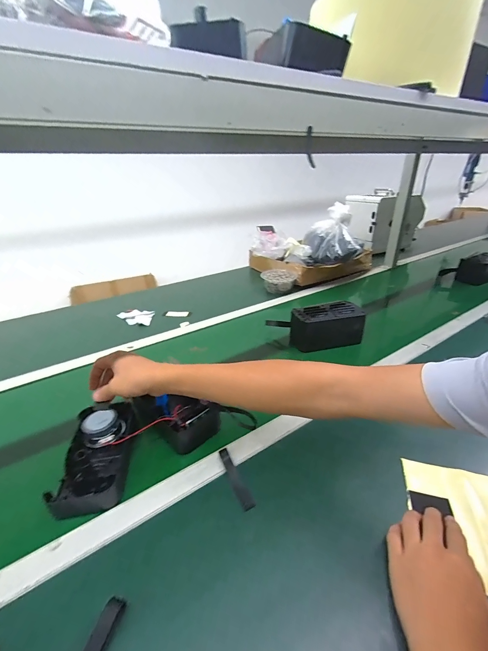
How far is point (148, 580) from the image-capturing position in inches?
12.83

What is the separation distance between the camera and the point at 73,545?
1.172ft

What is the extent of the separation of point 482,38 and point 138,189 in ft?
6.588

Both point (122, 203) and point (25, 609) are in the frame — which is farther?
point (122, 203)

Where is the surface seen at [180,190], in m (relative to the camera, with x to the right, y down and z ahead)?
(-0.450, -0.956, 2.033)

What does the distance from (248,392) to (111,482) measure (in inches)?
9.09

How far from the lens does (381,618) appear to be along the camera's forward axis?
297 mm

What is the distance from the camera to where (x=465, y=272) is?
1.082m

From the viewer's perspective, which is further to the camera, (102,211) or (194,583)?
(102,211)

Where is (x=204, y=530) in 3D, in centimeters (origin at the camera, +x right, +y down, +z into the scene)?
(-5.1, 26.3, 36.8)

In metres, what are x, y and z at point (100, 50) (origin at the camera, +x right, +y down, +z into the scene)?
(-0.111, -0.213, 0.222)

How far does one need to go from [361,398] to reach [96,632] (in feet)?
1.207

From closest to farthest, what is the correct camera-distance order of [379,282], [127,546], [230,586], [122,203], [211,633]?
[211,633] < [230,586] < [127,546] < [379,282] < [122,203]

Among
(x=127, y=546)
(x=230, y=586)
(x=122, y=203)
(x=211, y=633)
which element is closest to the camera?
(x=211, y=633)

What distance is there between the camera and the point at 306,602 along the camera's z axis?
30.9 centimetres

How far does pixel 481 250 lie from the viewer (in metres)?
1.790

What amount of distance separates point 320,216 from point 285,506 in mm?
2689

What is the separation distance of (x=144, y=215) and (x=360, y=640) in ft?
8.034

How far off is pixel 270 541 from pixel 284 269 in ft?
2.987

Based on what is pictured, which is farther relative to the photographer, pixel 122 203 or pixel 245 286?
pixel 122 203

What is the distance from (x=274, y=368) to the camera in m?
0.384

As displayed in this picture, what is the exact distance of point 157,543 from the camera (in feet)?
1.172

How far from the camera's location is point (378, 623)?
294 millimetres
